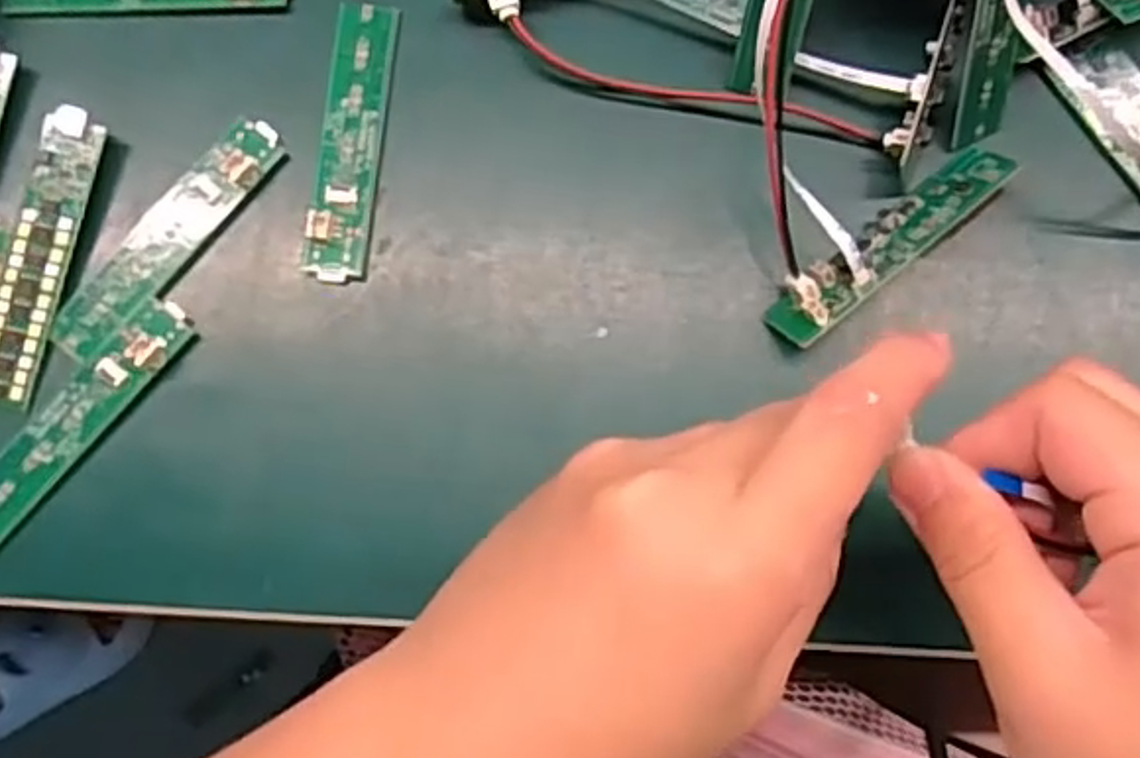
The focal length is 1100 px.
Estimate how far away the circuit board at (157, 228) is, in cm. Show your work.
Edges: (272, 125), (64, 353)
Actual size ≈ 8.8 cm
Size in pixels = √((272 - 64)² + (353 - 125)²) = 309 px
Distance from the camera = focal length · actual size / size in pixels = 1100 · 8.8 / 309 = 31.3 cm
